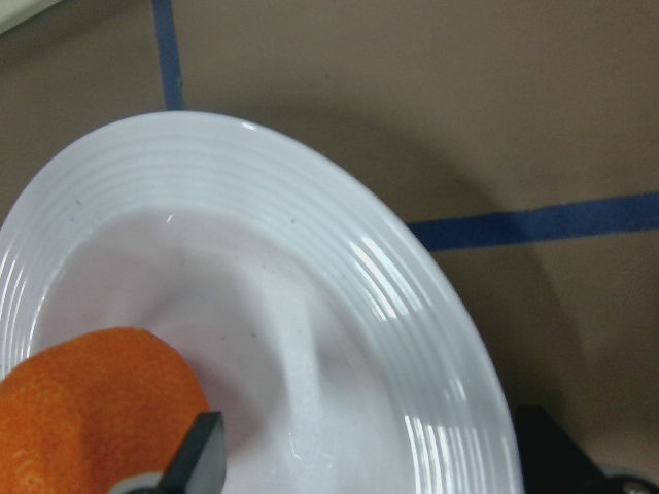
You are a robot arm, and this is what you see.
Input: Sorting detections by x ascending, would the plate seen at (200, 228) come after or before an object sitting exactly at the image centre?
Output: Before.
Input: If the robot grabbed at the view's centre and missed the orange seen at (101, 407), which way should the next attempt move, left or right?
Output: Left.
